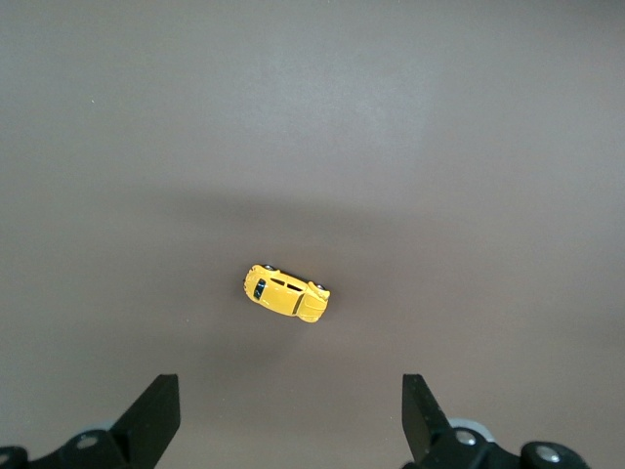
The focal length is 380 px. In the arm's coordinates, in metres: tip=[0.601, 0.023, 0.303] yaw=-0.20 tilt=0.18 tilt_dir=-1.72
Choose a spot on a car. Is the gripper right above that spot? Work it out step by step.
Car: pixel (287, 293)
Spot straight below the gripper: (304, 223)
Gap right in the picture ≈ -0.021 m
Gap up in the picture ≈ -0.076 m
Picture right, in the arm's axes = (cos(yaw), sin(yaw)) = (cos(-0.20), sin(-0.20)) = (0.980, -0.199)
Picture up, in the arm's axes = (-sin(yaw), cos(yaw)) = (0.199, 0.980)
Move = gap right × picture right + gap up × picture up = -0.021 × (0.980, -0.199) + (-0.076) × (0.199, 0.980) = (-0.036, -0.070) m
Goal = tip + move = (0.601, 0.023) + (-0.036, -0.070) = (0.565, -0.047) m
Distance to move = √((-0.036)² + (-0.070)²) = 0.079 m
Lined up (within 0.02 m)? 0.079 ≥ 0.02, so no
